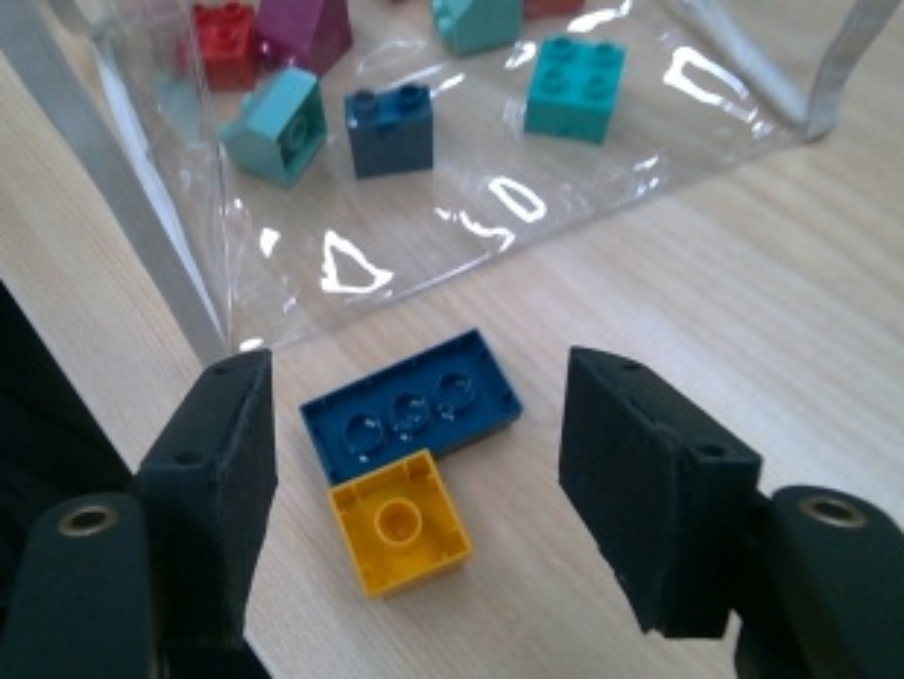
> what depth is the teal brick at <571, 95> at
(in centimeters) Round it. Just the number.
24
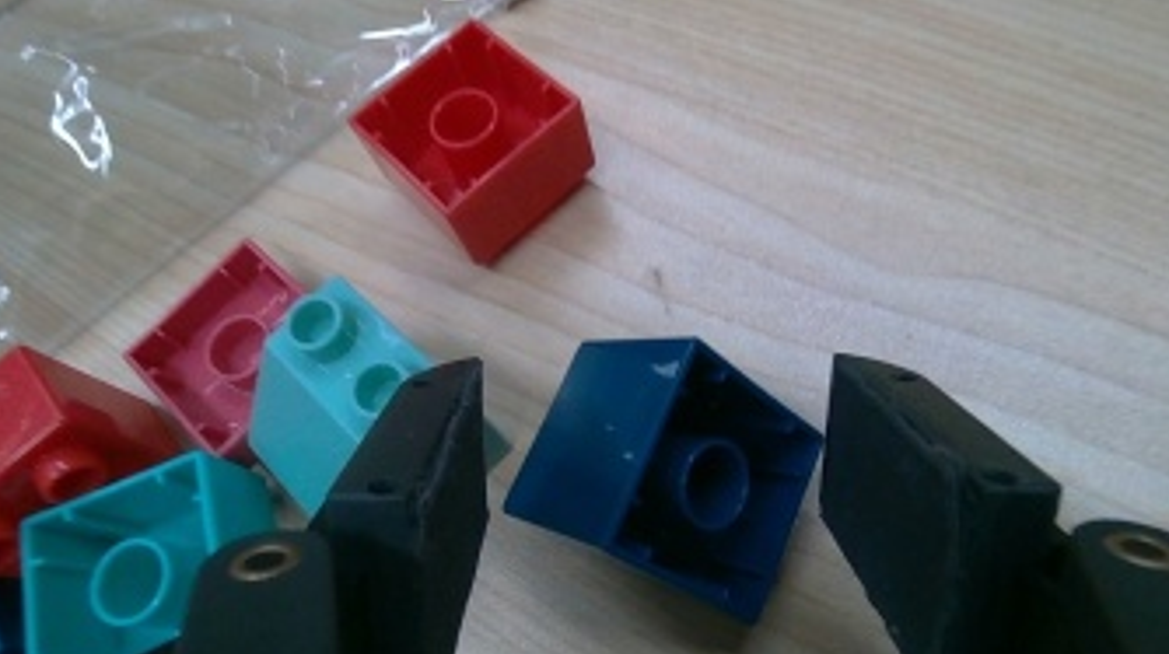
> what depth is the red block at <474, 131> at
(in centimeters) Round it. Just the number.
14
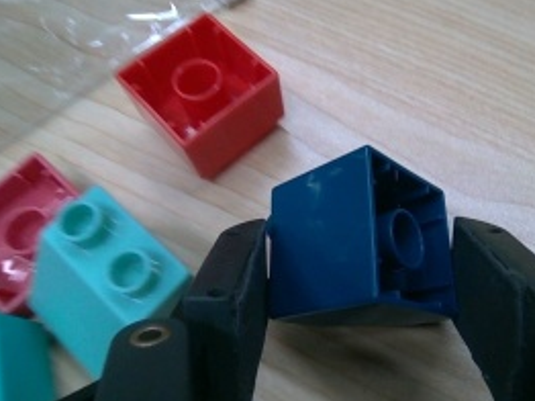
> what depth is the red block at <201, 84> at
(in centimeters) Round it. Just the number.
12
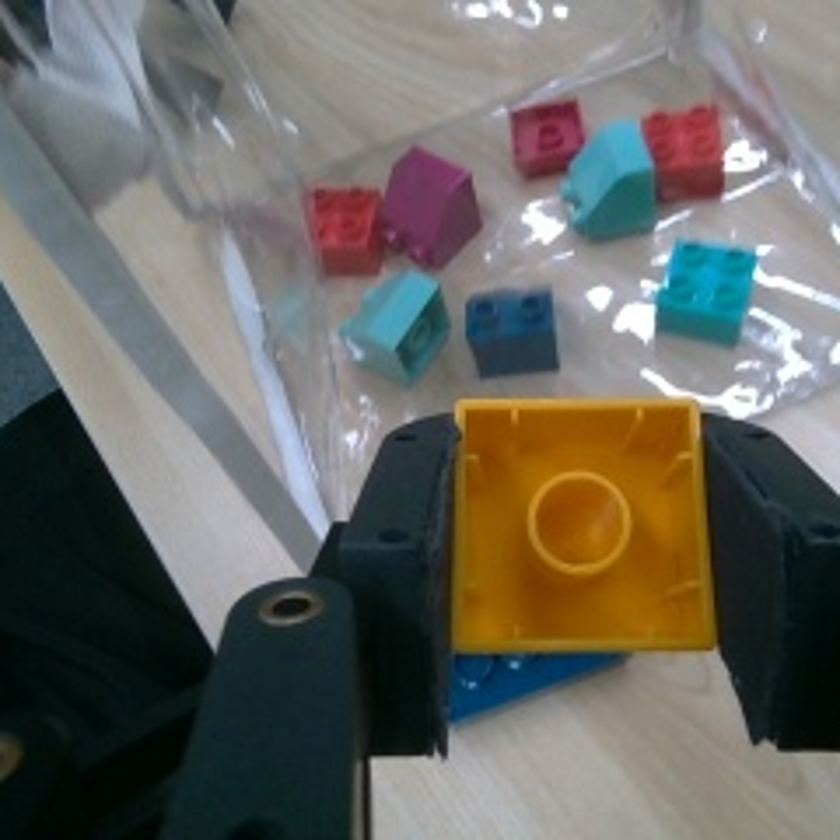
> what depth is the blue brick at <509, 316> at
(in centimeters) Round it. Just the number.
27
